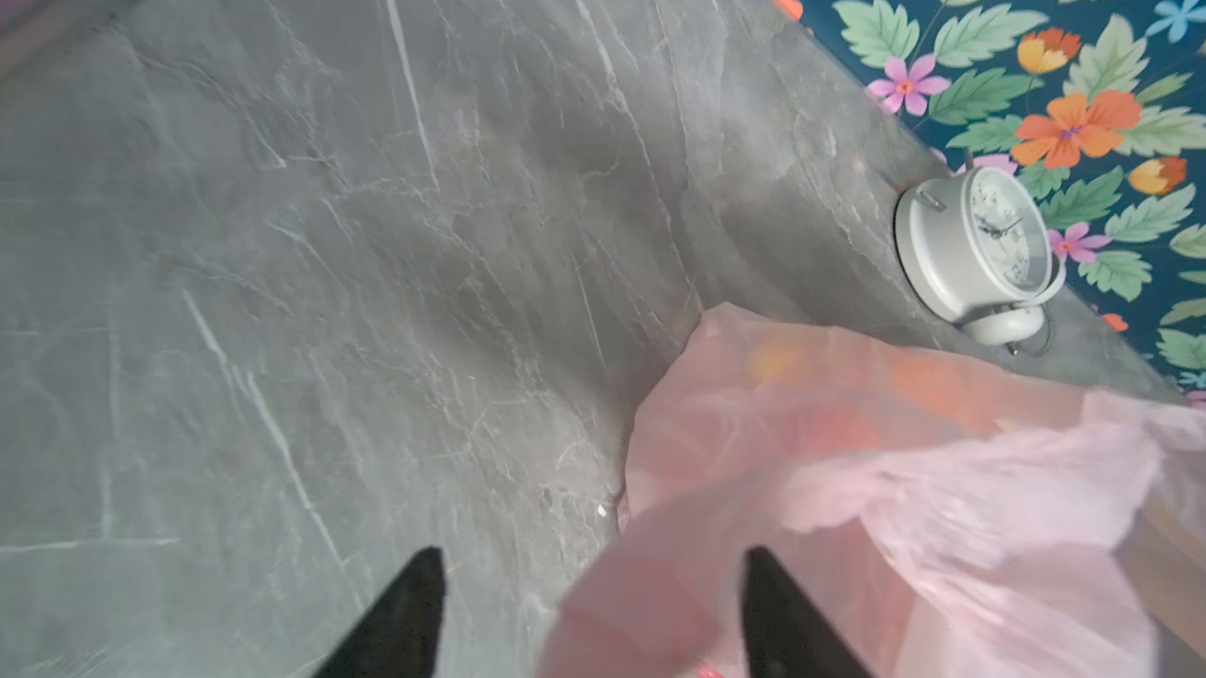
Measured across, the white alarm clock located at (x=984, y=270) comes to 121 millimetres.
